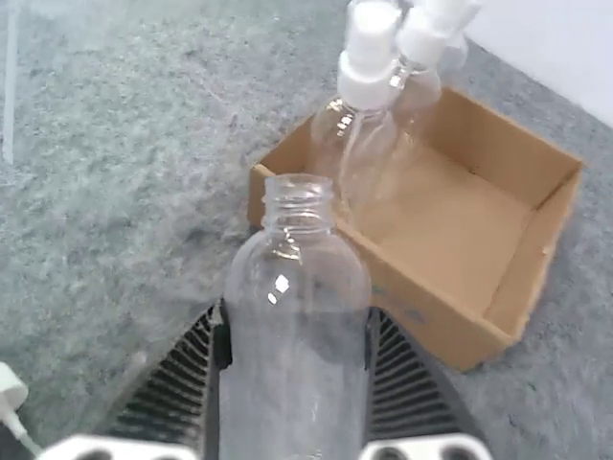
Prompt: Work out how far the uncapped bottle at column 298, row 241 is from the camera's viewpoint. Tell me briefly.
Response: Looks like 121 millimeters.

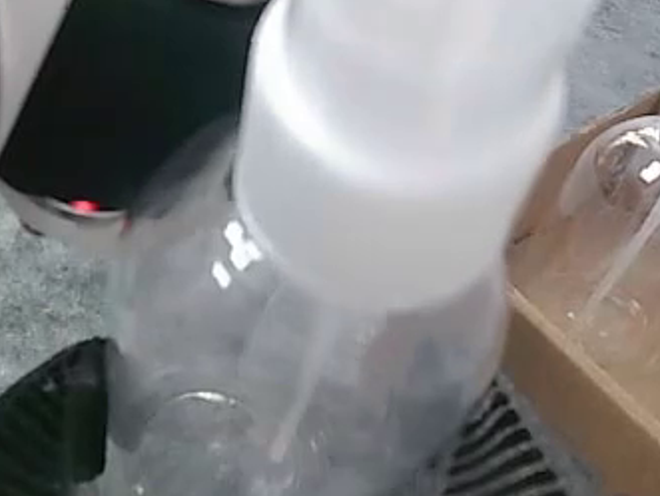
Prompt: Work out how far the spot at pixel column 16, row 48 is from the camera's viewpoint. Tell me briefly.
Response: Looks like 95 millimeters.

